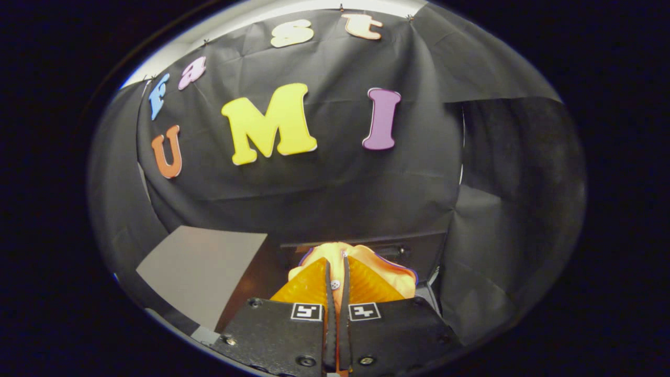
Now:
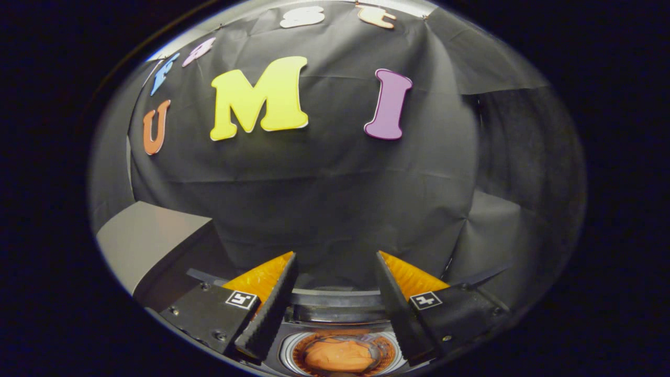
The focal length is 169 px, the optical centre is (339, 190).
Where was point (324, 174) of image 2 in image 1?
[335, 178]
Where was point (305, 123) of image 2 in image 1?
[315, 146]
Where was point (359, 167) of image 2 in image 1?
[359, 171]
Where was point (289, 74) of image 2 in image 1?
[294, 103]
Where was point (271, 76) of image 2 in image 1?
[278, 105]
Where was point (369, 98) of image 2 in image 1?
[364, 117]
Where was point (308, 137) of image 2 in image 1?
[318, 156]
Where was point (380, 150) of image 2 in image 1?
[377, 158]
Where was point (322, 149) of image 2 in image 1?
[332, 161]
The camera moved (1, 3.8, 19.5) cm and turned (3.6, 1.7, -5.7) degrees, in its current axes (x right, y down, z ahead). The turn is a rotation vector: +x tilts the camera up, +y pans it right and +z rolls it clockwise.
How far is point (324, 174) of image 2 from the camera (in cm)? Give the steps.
Match in image 1: (335, 178)
Lens distortion: small
With the camera's turn undone = (335, 178) rotated by (-3.6, -1.7, 5.7) degrees = (331, 188)
Disparity in y = 188 - 174 = 14 px
Pixels from centre = 188 - 190 = -2 px
Depth = (focal length * move down - pixels from centre * move ahead) / disparity = (169 * 3.8 - (-2) * 19.5) / 14 = (642.2 - (-39)) / 14 = 681.2 / 14 = 48.7 cm
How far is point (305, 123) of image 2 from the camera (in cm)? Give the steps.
Match in image 1: (315, 146)
Lens distortion: too large to triangulate
Depth ≈ 41.5 cm
